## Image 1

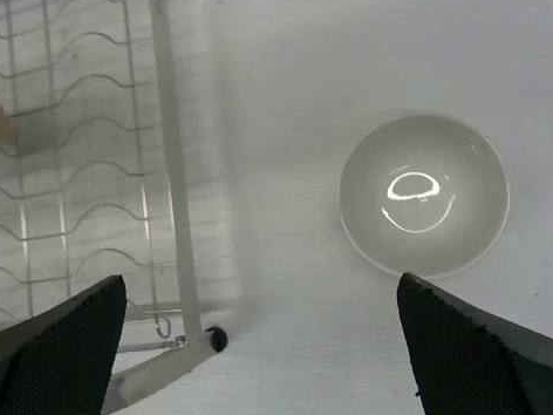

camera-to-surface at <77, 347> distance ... 10.8 centimeters.
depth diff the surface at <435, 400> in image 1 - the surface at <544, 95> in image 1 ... -24.5 centimeters.
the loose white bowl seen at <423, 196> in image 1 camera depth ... 37.1 centimeters.
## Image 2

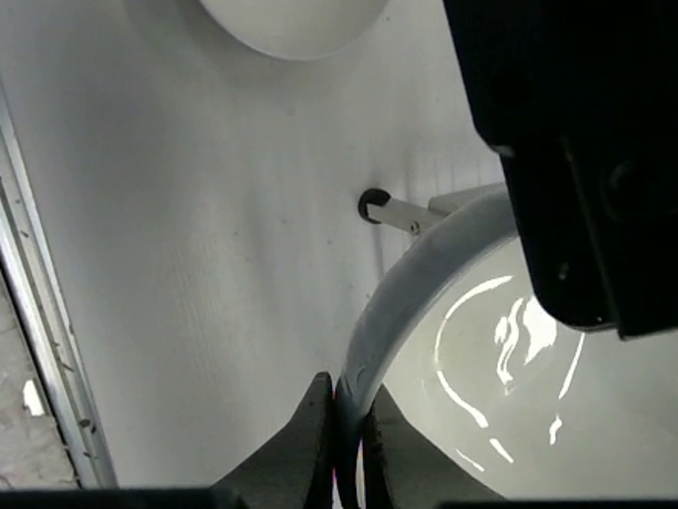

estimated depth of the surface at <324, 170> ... 38.3 centimeters.
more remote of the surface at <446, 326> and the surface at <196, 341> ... The surface at <196, 341>.
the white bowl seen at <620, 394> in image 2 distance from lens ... 16.8 centimeters.
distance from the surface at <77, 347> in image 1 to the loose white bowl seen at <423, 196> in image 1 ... 31.3 centimeters.
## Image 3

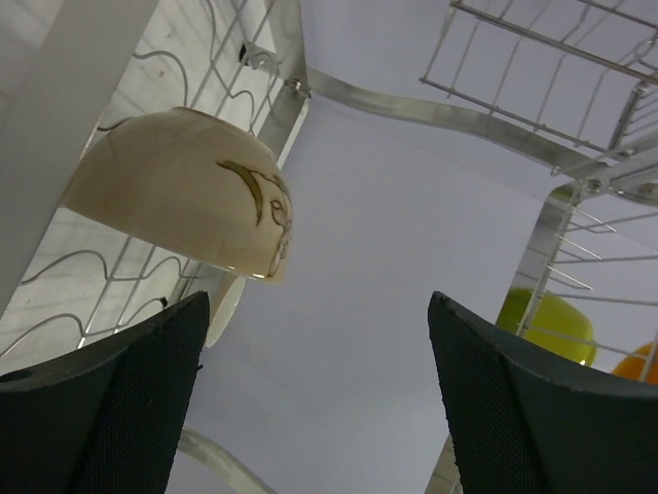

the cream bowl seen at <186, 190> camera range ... 16.1 centimeters.
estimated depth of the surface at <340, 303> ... 86.5 centimeters.
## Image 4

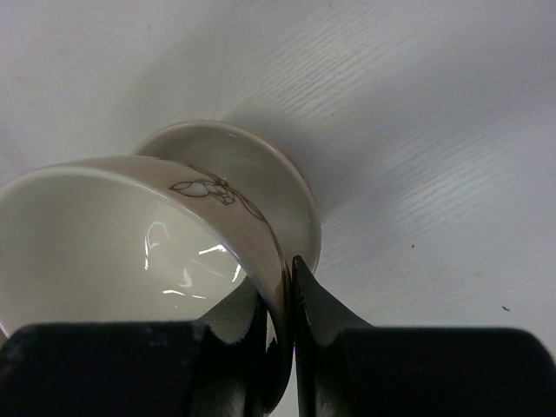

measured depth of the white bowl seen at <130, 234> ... 15.7 centimeters.
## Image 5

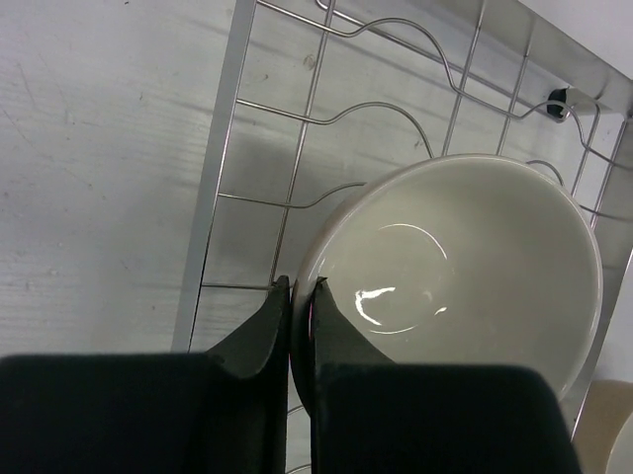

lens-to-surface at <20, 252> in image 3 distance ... 13.6 centimeters.
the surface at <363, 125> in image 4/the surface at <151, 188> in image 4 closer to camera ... The surface at <151, 188> in image 4.
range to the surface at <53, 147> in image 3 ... 13.8 centimeters.
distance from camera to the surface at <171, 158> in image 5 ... 18.7 centimeters.
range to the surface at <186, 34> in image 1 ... 43.3 centimeters.
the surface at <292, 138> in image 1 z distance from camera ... 40.3 centimeters.
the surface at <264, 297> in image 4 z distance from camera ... 9.7 centimeters.
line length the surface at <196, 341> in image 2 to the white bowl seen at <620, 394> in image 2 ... 26.3 centimeters.
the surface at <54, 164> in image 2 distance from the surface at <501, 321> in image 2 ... 25.1 centimeters.
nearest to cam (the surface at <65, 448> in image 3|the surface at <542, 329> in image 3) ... The surface at <65, 448> in image 3.
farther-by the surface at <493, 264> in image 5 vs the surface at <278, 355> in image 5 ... 7.3 centimeters.
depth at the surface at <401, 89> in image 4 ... 19.1 centimeters.
